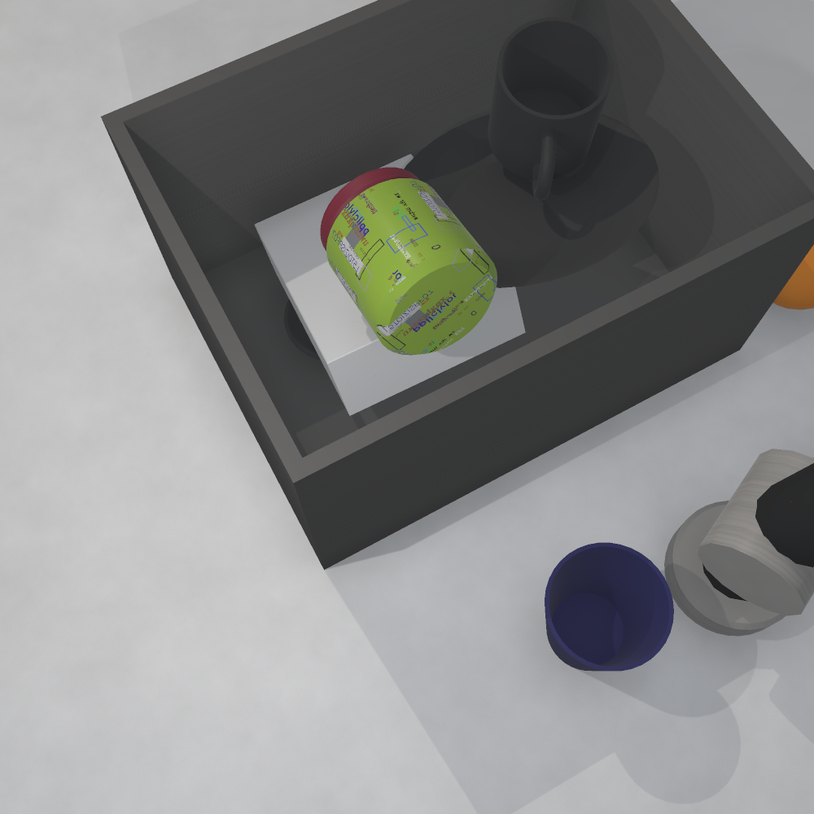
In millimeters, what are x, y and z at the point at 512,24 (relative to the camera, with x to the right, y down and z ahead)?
(85, -308, 804)

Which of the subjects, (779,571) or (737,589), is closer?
(779,571)

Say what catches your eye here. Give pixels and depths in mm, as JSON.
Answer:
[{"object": "cup", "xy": [607, 608], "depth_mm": 768}]

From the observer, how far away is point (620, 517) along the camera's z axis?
80.0 cm

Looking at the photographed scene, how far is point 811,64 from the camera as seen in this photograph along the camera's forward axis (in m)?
0.966

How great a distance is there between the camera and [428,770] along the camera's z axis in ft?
2.388

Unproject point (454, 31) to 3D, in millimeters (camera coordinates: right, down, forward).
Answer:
(37, -292, 775)

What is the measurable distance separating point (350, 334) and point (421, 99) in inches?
9.42

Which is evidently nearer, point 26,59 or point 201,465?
point 201,465

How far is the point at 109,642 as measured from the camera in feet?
2.507

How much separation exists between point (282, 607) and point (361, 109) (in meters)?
0.400

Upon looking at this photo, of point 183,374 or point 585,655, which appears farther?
point 183,374

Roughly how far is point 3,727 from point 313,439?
31.8 centimetres

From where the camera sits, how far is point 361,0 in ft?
3.305

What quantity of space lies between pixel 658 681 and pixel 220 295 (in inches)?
19.04

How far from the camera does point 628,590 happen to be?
73.5cm

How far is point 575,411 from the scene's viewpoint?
758 millimetres

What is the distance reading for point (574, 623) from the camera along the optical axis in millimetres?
764
